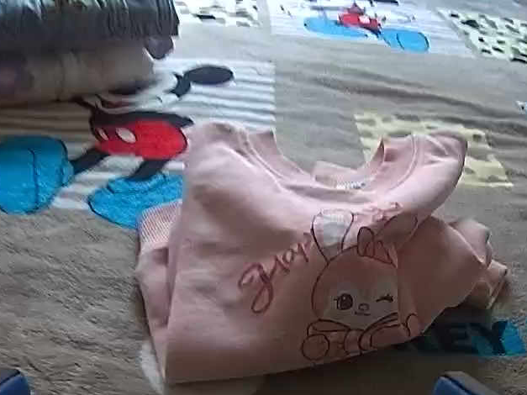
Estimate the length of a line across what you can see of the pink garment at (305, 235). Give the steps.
Real span ≈ 17.7 cm
Opposite edges: (136, 266), (432, 212)
Apparent span = √((432 - 136)² + (266 - 212)²) = 301 px
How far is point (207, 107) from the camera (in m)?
0.59
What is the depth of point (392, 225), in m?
0.33
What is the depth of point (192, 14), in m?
0.87
